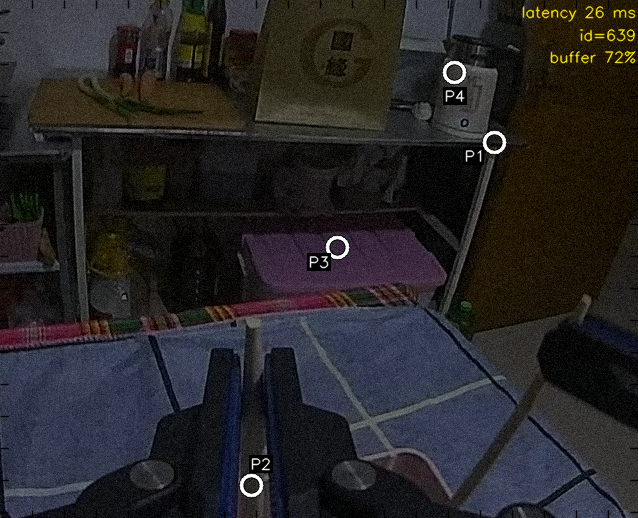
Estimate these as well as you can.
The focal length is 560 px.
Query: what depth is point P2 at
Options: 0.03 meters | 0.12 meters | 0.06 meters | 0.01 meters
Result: 0.12 meters
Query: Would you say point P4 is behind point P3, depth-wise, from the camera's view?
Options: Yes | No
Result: No
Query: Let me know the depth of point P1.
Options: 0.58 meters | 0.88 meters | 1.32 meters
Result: 1.32 meters
